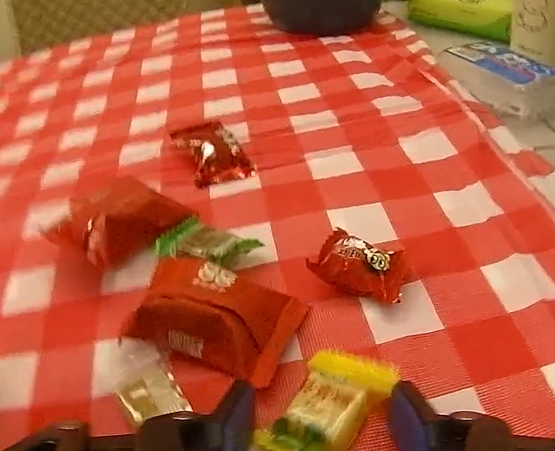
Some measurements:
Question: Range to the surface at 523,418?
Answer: 15.2 cm

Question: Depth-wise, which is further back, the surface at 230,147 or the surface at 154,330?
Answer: The surface at 230,147

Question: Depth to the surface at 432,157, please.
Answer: 28.0 cm

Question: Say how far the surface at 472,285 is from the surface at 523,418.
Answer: 6.6 cm

